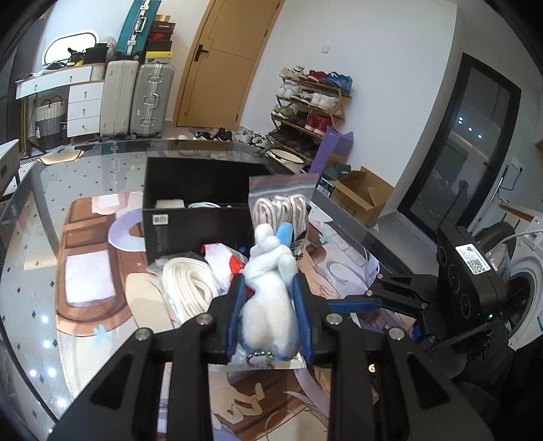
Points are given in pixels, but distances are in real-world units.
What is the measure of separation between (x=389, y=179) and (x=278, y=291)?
65.17 inches

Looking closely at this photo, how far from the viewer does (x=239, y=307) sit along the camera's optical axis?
95mm

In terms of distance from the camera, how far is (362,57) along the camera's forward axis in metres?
1.24

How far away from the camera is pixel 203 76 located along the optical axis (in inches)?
75.26

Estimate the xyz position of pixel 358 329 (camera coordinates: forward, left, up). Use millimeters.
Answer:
(71, -35, -42)

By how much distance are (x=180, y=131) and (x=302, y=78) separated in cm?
143.2

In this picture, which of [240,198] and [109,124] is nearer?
[240,198]

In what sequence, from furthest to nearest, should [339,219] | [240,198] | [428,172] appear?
[428,172], [339,219], [240,198]

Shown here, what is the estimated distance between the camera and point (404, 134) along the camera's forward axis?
4.026 feet

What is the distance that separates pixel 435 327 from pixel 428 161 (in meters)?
2.14

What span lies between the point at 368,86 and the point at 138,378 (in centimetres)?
194.3

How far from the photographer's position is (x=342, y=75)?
4.305ft

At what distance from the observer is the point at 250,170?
294 mm

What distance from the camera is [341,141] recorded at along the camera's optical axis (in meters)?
1.45

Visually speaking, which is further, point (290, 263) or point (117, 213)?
point (117, 213)

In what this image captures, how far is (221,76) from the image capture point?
6.696ft

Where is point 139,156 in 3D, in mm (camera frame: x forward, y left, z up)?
(386, 295, 156)
